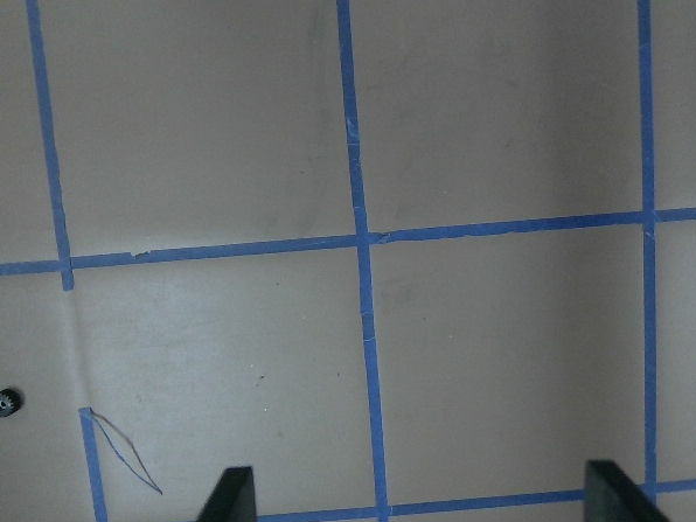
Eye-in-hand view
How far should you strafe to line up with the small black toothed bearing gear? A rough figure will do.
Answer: left 32 centimetres
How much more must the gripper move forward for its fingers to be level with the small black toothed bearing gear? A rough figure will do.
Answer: 29 centimetres
